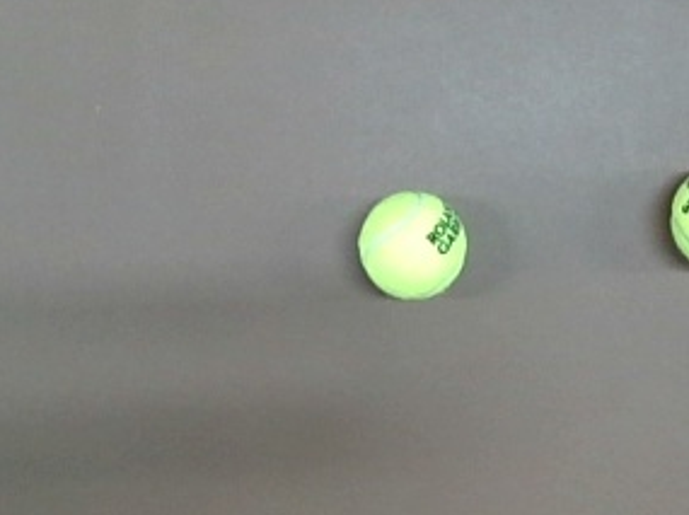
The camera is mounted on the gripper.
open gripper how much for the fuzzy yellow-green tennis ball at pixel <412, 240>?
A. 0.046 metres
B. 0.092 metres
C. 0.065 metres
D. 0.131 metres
C.
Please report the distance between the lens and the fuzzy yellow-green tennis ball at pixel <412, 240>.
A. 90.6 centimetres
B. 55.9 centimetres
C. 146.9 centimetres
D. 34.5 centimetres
B.
